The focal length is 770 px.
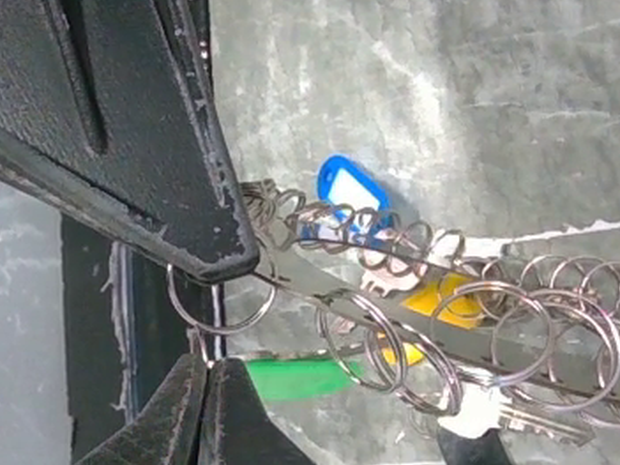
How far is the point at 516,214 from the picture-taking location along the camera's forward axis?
0.280 metres

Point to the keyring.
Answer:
[541,335]

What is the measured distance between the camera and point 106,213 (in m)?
0.142

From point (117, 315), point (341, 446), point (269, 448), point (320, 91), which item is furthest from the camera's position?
point (117, 315)

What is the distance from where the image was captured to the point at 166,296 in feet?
1.246

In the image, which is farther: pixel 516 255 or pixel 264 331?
pixel 264 331

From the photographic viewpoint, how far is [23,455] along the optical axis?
440 millimetres

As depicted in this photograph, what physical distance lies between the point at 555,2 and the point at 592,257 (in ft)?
0.293

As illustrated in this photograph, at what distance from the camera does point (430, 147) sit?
0.303 meters

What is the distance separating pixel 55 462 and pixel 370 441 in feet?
0.692

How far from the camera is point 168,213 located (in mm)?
144

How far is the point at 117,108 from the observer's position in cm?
14.8

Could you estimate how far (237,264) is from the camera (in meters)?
0.145

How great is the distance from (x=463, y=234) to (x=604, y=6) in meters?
0.089

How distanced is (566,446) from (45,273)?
0.305 metres

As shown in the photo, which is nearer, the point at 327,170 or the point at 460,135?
the point at 460,135

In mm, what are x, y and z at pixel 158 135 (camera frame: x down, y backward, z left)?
(-19, -148, 30)

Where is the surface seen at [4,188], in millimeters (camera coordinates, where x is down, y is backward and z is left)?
(-28, -472, 194)
